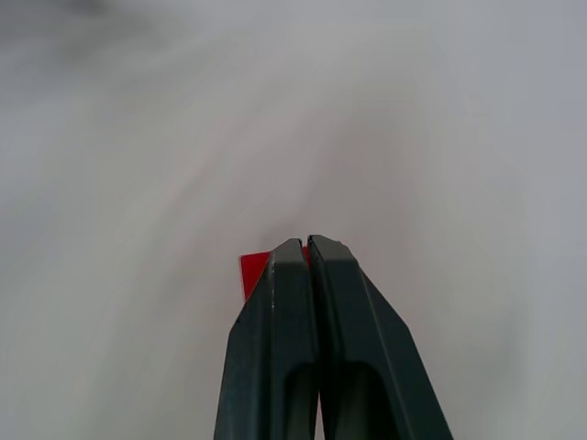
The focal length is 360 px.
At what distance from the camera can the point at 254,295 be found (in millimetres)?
70

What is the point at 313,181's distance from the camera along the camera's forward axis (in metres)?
0.162

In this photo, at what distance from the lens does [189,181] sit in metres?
0.164

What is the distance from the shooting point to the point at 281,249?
3.39 inches

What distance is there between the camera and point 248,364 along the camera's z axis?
0.058 meters

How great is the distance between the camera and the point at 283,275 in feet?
0.225

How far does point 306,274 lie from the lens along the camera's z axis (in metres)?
0.070

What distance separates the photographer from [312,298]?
2.62 inches

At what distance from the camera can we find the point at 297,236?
14.0cm
